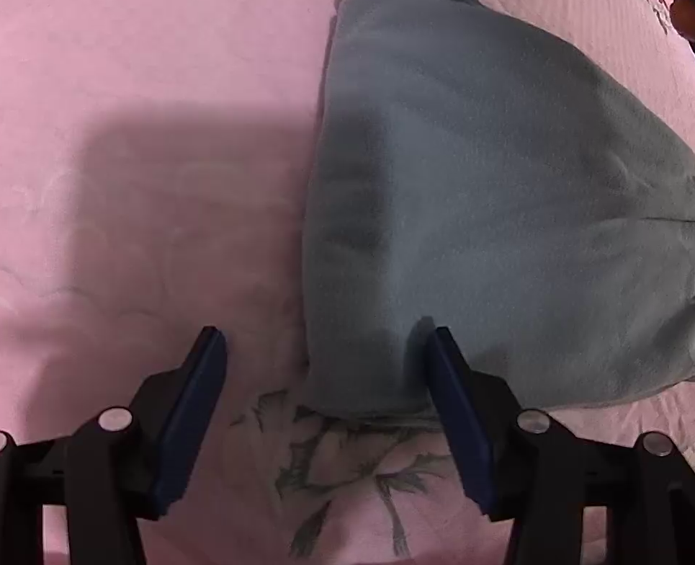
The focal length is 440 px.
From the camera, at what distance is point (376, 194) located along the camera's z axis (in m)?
0.126

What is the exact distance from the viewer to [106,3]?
5.17 inches

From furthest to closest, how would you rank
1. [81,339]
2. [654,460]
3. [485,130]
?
[485,130]
[81,339]
[654,460]

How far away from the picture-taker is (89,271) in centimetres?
11.6

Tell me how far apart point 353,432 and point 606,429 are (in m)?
0.122

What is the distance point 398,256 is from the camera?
0.411 ft

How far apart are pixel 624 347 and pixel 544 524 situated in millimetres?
141

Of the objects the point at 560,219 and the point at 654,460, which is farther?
the point at 560,219

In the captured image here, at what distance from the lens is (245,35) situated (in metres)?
0.151

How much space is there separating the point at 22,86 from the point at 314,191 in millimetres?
114

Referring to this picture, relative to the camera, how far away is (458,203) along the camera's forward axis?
0.136m

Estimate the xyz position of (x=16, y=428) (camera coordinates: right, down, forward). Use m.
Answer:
(-0.093, 0.046, 0.097)

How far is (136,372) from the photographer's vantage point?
115 millimetres

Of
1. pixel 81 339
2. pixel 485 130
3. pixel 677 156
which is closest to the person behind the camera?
pixel 81 339

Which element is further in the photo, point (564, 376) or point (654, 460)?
point (564, 376)

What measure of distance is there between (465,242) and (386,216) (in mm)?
29

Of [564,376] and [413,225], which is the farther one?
[564,376]

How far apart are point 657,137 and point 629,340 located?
10.2cm

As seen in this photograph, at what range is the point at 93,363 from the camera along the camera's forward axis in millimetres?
111

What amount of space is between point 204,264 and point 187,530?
8.1 centimetres

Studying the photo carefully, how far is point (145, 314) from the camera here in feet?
0.394

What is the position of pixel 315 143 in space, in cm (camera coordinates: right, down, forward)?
(-1.1, -4.9, 15.1)

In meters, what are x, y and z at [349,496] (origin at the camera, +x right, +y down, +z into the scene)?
(0.001, 0.067, 0.127)
